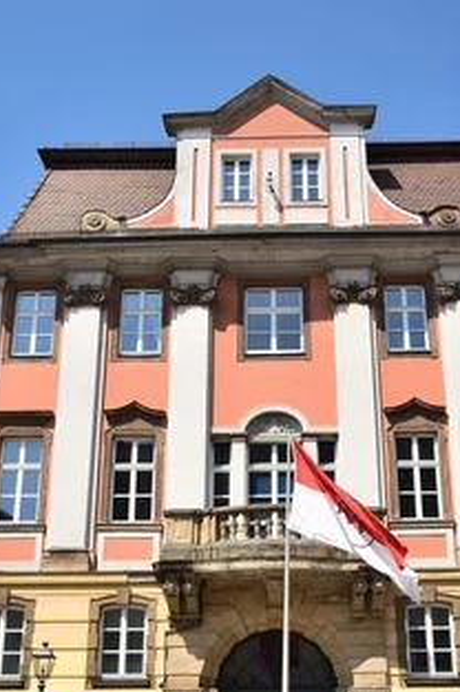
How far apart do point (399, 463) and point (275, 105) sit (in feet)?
40.2

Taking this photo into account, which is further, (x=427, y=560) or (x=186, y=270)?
(x=186, y=270)

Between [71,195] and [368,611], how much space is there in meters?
15.8

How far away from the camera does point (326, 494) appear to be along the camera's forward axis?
1832 centimetres

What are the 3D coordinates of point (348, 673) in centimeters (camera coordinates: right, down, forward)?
(281, 775, 1966)

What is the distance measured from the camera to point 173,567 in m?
19.9

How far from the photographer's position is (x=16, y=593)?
2125cm

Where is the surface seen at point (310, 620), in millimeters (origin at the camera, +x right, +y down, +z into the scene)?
(1951, 6621, 20251)

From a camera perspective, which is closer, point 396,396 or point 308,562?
point 308,562

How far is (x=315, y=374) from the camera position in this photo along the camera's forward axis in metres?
23.6

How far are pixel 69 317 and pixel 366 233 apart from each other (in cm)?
856

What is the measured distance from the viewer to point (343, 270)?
24.7m

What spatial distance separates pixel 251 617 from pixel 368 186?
13205 mm

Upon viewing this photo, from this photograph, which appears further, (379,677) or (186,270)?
(186,270)

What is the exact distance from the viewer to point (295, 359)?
2388 centimetres

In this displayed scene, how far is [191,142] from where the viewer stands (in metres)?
27.4

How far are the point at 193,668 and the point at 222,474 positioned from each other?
5.08m

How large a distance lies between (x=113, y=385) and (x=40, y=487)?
3394 millimetres

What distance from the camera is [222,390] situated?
2356 cm

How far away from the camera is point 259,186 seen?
87.2ft

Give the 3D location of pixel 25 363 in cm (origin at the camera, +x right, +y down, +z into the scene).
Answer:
(-566, 53, 2444)
